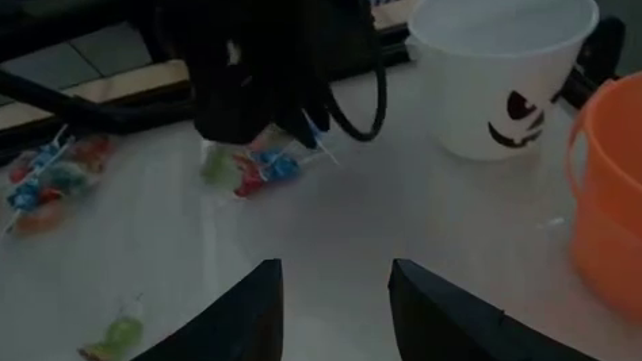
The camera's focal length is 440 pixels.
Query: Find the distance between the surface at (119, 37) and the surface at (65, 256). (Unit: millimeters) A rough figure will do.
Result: 540
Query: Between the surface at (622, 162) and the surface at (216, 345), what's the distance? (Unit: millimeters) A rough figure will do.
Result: 354
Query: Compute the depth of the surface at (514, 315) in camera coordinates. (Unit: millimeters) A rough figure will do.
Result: 310
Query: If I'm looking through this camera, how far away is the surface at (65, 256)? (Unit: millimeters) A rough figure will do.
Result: 409
